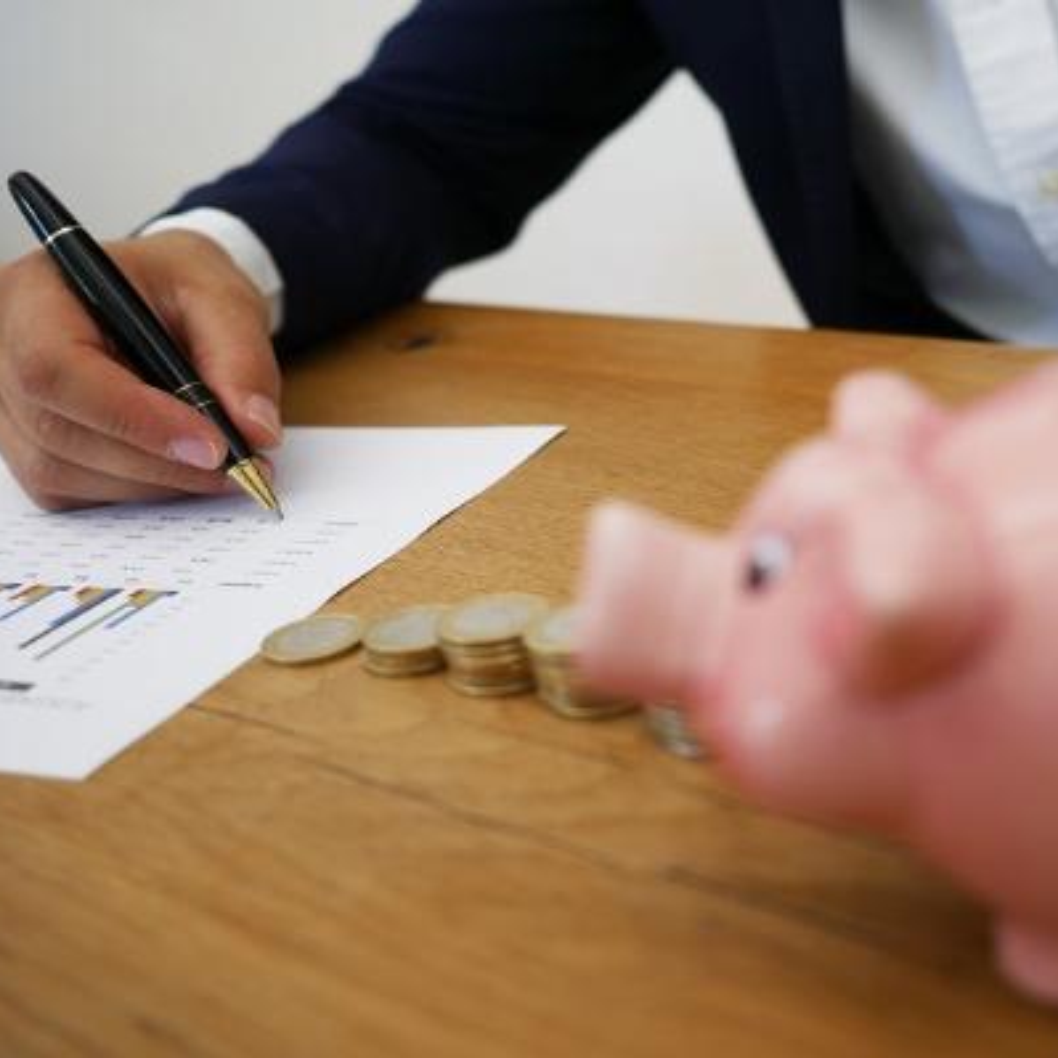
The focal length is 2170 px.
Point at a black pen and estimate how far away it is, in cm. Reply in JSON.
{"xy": [133, 324], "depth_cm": 63.8}
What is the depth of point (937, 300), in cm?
81.7
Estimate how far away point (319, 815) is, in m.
0.47
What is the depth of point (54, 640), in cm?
55.5
